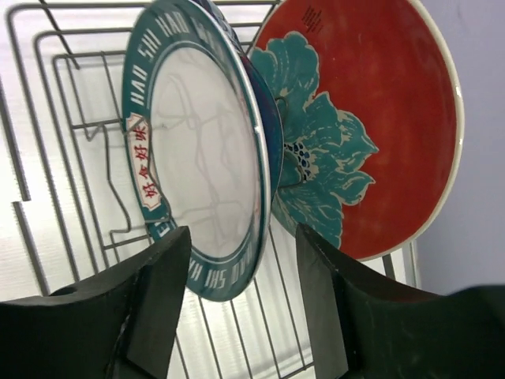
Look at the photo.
Centering the tool tip on the red plate @ (387, 70) calls for a sideways translation of 0.09 metres to the right.
Laterally, the dish rack @ (72, 221) lies away from the gripper tips by 0.16 metres to the left.
The along-axis distance from the fingertips to the dish rack @ (72, 221) works out to 0.08 metres.
